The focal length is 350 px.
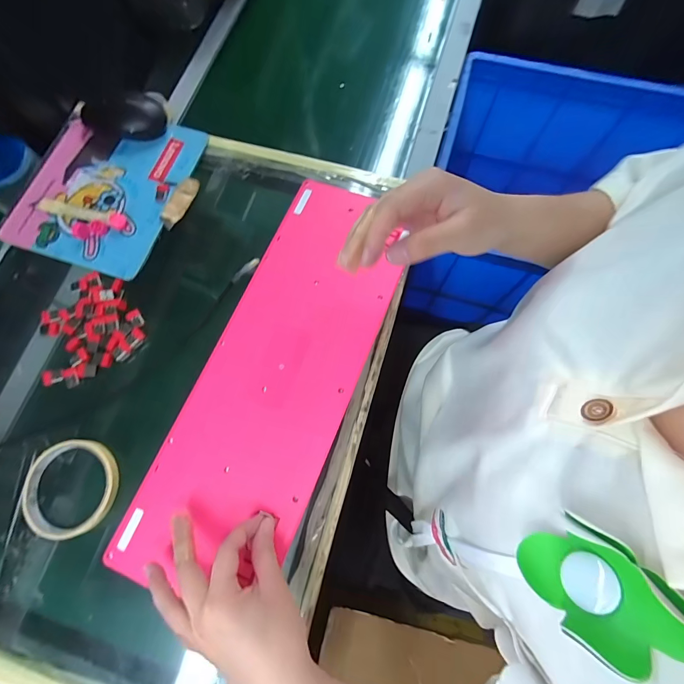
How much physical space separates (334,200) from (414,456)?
320 mm

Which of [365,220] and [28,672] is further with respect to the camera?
[28,672]

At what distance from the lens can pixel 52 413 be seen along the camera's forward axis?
0.367 metres

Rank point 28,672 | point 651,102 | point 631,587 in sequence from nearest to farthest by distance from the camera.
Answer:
point 631,587 → point 28,672 → point 651,102

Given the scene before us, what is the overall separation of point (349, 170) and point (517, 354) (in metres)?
0.310

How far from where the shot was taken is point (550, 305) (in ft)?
0.823

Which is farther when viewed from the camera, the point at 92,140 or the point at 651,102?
the point at 651,102

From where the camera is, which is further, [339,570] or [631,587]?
[339,570]

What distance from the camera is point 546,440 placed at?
21.2 cm

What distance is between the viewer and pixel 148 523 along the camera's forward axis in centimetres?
30.8

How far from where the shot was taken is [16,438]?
36.2 centimetres

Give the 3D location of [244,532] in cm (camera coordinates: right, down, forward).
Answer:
(-7.7, 15.1, 27.7)

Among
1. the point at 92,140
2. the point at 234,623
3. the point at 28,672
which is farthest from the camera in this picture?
the point at 92,140

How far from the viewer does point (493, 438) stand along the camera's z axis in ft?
0.807

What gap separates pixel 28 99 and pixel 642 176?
27.81 inches

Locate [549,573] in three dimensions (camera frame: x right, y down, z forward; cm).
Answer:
(10.6, 11.8, 17.9)

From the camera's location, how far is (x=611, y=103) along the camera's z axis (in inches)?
26.94

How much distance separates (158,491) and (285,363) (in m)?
0.161

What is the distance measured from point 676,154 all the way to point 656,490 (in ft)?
1.009

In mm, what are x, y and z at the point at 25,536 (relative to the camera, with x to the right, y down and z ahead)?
(-305, 187, 337)

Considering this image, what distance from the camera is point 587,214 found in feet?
0.963

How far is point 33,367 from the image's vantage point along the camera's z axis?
0.495m

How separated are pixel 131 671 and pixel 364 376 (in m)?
0.339
